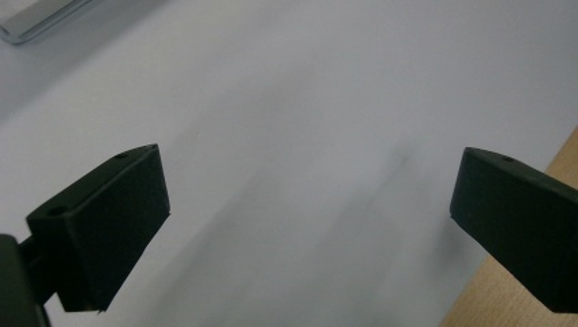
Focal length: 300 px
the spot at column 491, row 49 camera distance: 15 centimetres
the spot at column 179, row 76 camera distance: 16 centimetres
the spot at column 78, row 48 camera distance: 17 centimetres
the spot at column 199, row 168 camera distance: 13 centimetres
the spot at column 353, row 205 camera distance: 12 centimetres
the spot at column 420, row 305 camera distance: 11 centimetres
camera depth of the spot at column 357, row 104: 14 centimetres
